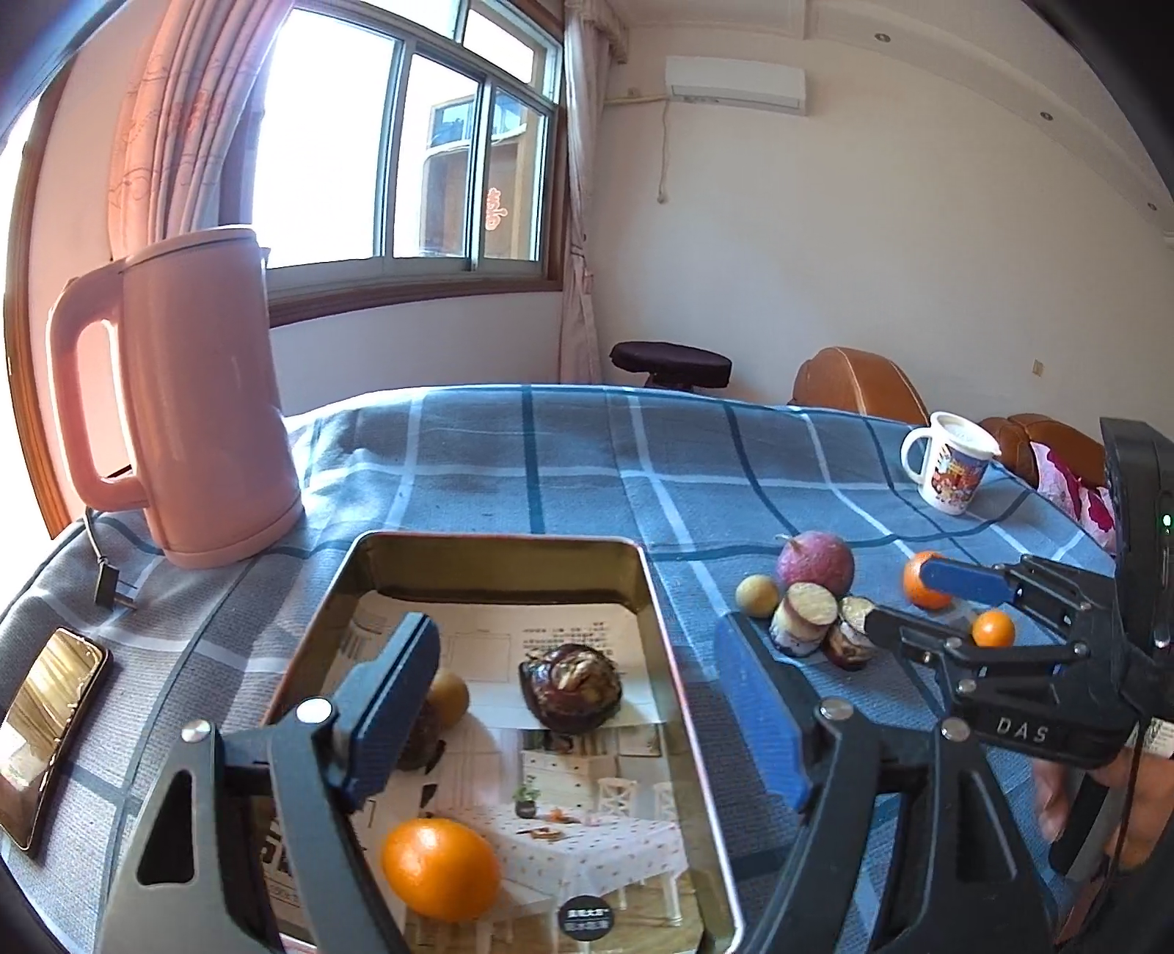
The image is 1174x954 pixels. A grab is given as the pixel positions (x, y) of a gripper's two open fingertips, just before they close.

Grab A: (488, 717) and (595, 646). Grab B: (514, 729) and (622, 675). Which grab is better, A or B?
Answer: A

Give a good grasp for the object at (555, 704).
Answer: [[542, 645], [603, 766]]

